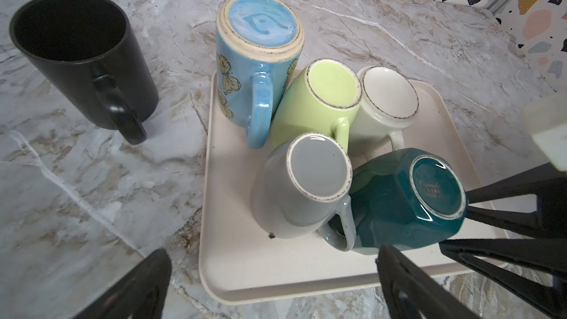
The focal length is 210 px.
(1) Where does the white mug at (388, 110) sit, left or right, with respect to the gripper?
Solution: right
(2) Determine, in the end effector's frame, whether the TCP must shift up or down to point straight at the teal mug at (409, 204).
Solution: down
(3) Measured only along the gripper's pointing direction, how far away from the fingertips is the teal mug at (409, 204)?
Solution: 54 millimetres
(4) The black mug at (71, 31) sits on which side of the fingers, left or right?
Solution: left
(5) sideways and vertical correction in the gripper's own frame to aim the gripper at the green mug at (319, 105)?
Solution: 38 millimetres right; 30 millimetres up
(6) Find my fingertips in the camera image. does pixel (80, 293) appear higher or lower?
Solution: lower
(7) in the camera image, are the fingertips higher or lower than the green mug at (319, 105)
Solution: lower
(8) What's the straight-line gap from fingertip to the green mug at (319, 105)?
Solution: 121 millimetres
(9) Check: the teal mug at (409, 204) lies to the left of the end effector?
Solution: no
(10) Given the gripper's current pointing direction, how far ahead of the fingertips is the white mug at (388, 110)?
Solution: 150 millimetres
